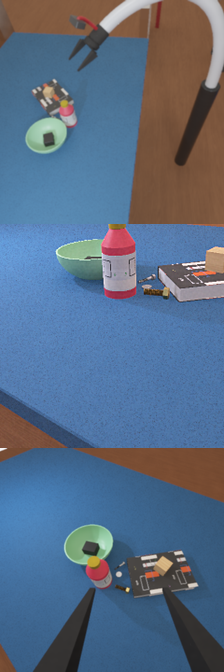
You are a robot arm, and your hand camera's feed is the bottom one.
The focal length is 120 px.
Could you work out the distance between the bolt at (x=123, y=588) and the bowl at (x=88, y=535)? about 0.251 meters
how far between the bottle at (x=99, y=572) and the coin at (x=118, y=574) about 0.120 meters
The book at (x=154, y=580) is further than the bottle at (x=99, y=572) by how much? about 0.055 meters
